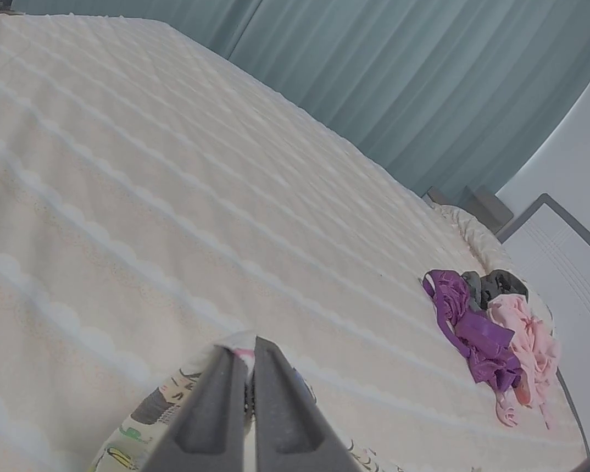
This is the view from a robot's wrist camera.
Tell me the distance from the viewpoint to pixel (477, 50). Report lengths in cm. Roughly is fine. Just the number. 112
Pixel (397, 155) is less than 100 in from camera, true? yes
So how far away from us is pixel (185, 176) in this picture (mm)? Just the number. 340
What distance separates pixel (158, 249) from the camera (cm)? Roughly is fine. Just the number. 25
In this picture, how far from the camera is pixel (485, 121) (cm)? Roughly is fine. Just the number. 134
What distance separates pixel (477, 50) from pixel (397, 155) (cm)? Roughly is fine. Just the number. 68
